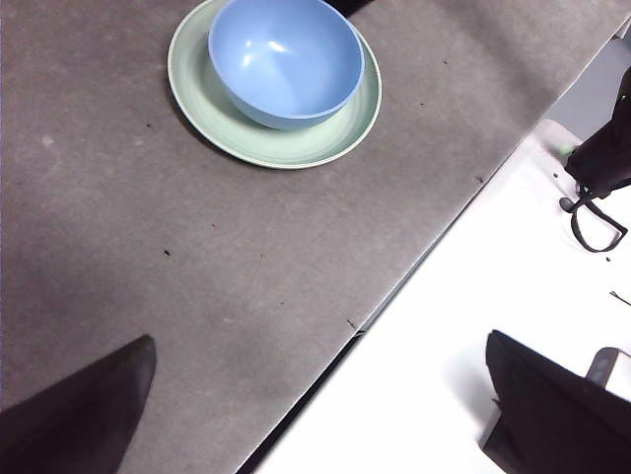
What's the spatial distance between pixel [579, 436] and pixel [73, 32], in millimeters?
About 490 mm.
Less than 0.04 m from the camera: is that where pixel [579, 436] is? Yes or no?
No
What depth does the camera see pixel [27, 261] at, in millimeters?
It's 325 mm away.
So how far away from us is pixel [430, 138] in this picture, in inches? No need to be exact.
Maybe 19 in.
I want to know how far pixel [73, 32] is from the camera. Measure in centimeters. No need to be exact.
Approximately 42 cm.
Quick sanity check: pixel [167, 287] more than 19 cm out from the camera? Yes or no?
Yes
